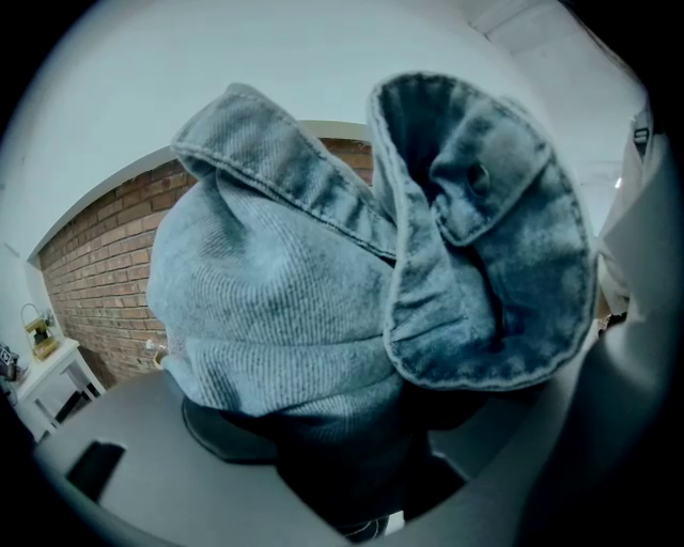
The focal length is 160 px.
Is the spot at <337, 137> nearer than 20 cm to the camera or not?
no

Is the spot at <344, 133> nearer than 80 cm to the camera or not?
yes

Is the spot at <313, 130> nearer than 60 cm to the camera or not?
yes

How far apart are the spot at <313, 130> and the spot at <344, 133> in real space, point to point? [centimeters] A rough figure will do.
9 cm

